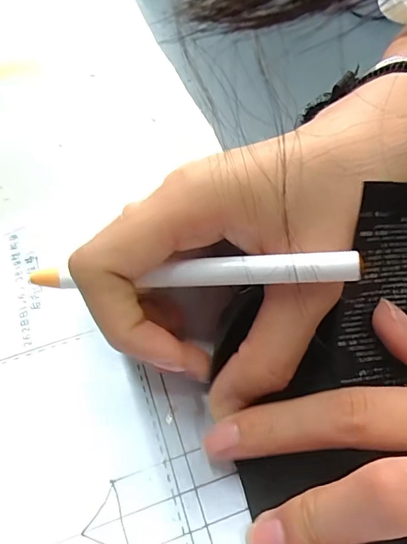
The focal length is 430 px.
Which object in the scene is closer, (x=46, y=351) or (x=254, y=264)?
(x=254, y=264)

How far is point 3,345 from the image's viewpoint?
0.175 meters

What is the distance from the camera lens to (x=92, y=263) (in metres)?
0.127

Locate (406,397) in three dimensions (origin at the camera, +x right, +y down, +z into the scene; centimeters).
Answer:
(6.3, 3.9, 13.2)

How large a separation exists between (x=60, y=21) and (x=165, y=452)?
47.2cm

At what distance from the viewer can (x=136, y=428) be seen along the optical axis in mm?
156

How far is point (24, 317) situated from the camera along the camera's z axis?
7.15 inches

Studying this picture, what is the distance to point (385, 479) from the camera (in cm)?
10.5

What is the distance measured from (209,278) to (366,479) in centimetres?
7.1

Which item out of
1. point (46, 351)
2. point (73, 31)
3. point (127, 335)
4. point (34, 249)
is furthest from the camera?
point (73, 31)

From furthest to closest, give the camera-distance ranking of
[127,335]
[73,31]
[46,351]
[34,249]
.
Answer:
[73,31] > [34,249] > [46,351] > [127,335]

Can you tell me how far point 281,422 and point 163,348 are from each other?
44 millimetres

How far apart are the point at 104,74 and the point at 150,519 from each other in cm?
52.1

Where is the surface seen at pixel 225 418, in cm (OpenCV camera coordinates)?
(0.8, 4.9, 14.6)

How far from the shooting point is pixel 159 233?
0.130 m

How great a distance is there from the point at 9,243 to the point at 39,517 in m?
0.119

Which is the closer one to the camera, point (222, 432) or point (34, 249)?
point (222, 432)

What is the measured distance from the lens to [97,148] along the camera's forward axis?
613mm

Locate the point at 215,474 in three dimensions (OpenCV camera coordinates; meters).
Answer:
(0.004, 0.069, 0.147)

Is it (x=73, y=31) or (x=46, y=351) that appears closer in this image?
(x=46, y=351)

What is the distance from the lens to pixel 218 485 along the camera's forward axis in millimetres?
145

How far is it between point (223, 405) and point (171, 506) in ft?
0.119

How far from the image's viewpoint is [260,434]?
137mm
